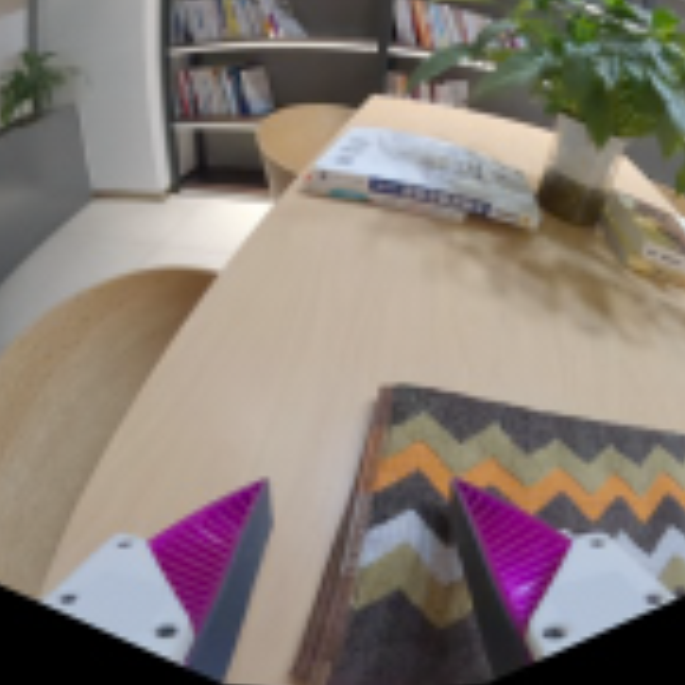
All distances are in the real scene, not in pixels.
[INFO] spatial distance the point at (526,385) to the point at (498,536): 0.182 m
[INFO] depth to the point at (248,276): 0.343 m
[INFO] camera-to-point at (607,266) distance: 0.390 m
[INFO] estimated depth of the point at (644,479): 0.194 m
